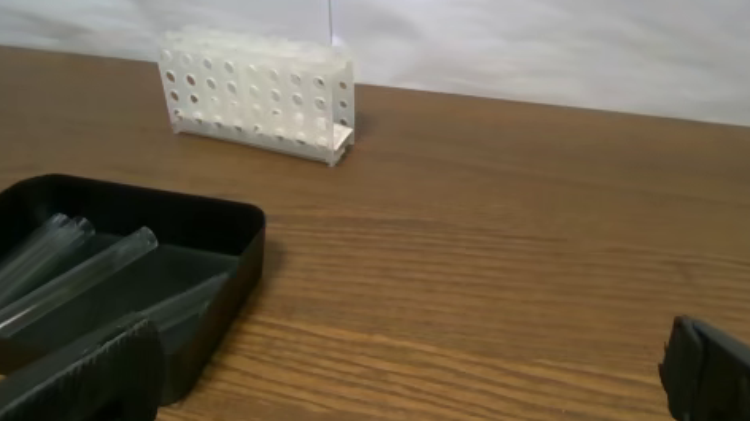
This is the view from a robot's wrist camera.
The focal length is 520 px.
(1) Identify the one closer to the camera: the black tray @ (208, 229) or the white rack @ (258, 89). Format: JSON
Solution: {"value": "black tray"}
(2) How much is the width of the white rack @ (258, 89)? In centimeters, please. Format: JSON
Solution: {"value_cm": 10.0}
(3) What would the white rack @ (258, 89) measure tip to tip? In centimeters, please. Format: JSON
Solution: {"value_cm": 18.2}
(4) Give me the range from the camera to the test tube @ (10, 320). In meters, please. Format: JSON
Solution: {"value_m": 0.308}
